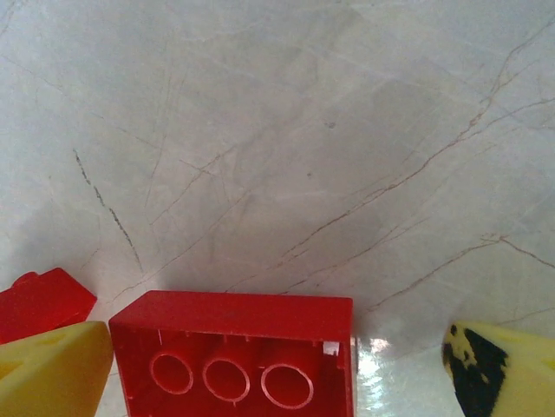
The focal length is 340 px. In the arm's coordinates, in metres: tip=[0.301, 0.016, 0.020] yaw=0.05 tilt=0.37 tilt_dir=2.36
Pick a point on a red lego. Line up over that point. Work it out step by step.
Red lego: pixel (199, 354)
Where the gripper would land: (278, 338)
Offset right in the picture: about -0.021 m
Offset up in the picture: about -0.004 m
Picture right, in the arm's axes = (cos(yaw), sin(yaw)) = (cos(0.05), sin(0.05)) = (0.999, 0.050)
Picture up, in the arm's axes = (-sin(yaw), cos(yaw)) = (-0.050, 0.999)
Move = offset right * picture right + offset up * picture up = -0.021 * (0.999, 0.050) + (-0.004) * (-0.050, 0.999) = (-0.021, -0.005) m
Goal = tip + move = (0.301, 0.016) + (-0.021, -0.005) = (0.280, 0.011) m
Distance to move = sqrt((-0.021)^2 + (-0.005)^2) = 0.022 m
Lined up to begin with (within 0.02 m)? 0.022 >= 0.02, so no
